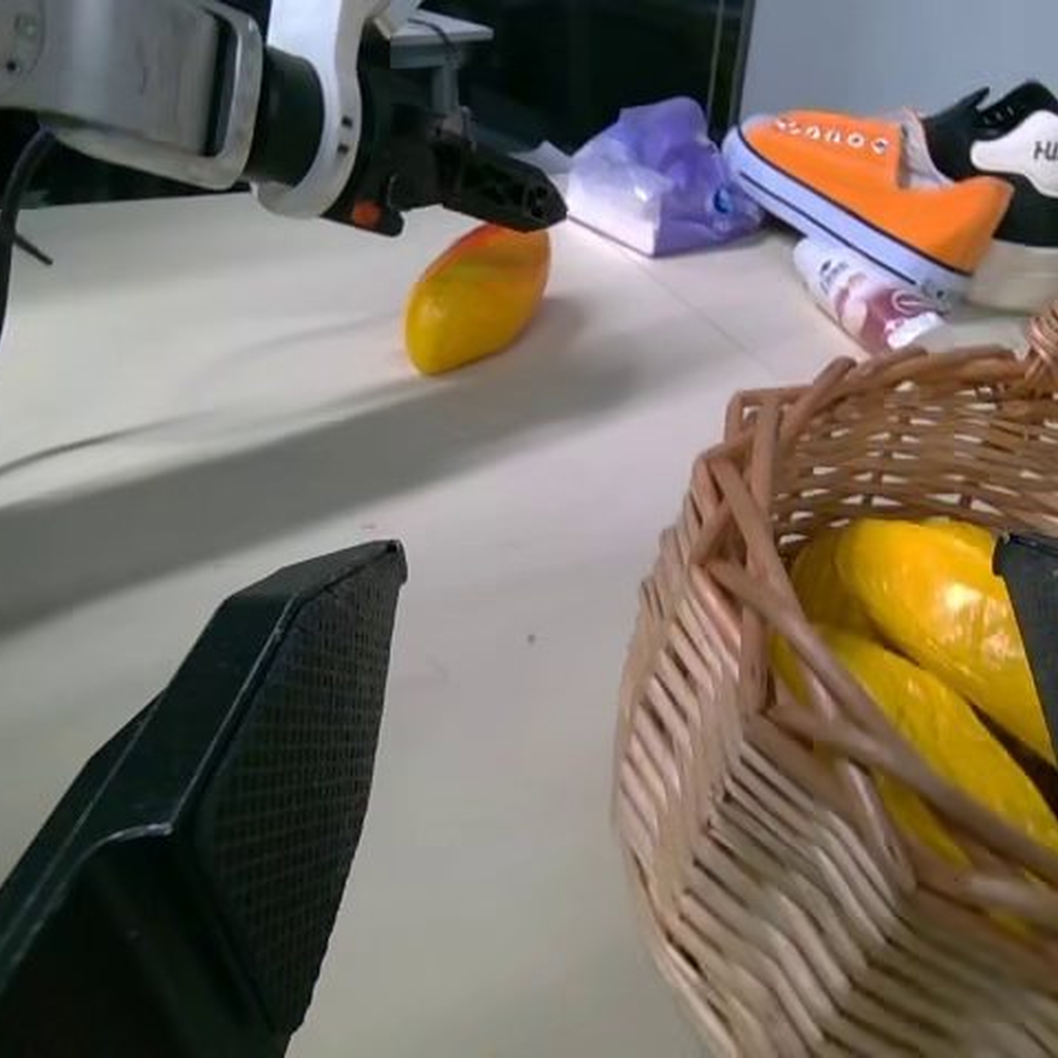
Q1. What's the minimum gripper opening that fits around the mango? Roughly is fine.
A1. 6 cm

